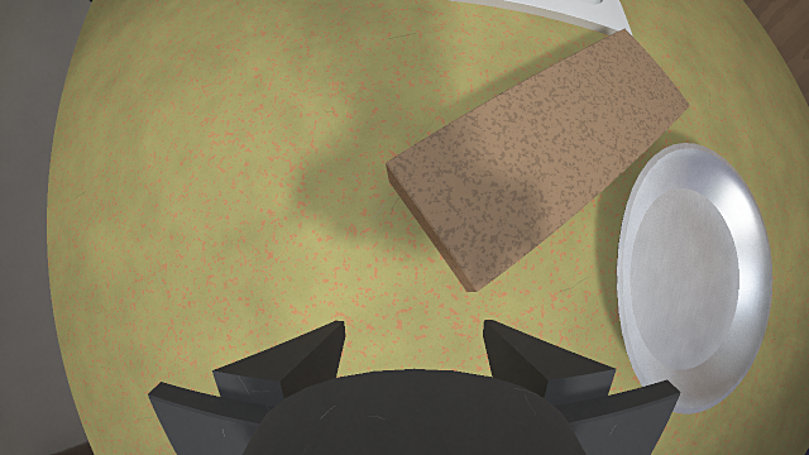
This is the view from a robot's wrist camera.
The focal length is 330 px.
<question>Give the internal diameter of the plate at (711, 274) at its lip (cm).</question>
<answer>15.4 cm</answer>
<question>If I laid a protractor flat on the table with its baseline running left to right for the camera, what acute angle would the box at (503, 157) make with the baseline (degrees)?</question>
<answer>34 deg</answer>
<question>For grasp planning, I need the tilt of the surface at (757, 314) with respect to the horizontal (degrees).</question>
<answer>48 deg</answer>
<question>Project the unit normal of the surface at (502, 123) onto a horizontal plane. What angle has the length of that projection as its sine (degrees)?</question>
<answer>0 deg</answer>
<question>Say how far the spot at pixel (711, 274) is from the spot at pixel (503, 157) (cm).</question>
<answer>16.8 cm</answer>
